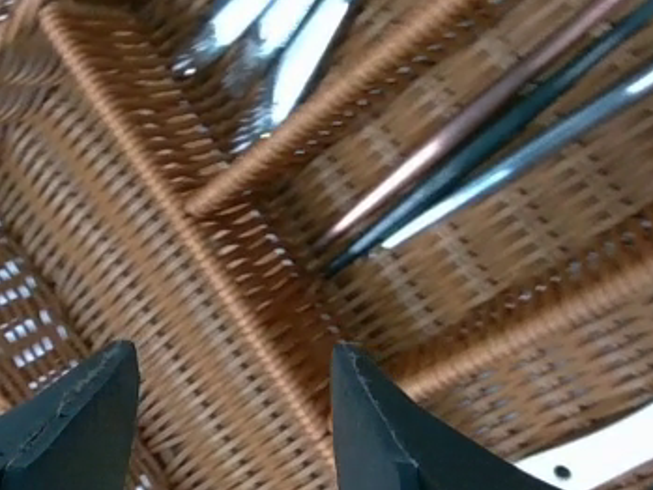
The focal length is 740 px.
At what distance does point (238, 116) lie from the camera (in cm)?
28.0

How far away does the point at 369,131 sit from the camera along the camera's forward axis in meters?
0.264

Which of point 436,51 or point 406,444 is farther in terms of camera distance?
point 436,51

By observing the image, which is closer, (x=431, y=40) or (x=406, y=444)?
(x=406, y=444)

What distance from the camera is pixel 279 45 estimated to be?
0.267 m

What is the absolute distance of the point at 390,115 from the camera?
0.854 feet

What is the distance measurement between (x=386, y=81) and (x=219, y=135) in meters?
0.078

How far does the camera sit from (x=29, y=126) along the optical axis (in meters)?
0.308

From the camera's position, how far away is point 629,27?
0.744 ft

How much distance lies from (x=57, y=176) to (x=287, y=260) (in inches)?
4.54

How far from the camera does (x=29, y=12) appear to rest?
0.793ft

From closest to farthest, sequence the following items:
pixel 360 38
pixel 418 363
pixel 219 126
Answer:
pixel 418 363, pixel 360 38, pixel 219 126

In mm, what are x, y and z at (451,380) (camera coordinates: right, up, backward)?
(36, -39, -214)

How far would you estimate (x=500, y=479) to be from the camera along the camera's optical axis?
8.1 centimetres

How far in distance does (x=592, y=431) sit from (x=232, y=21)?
7.53 inches

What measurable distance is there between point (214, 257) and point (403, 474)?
160 millimetres

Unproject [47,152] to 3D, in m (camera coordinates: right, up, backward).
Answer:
(-0.121, 0.040, -0.310)
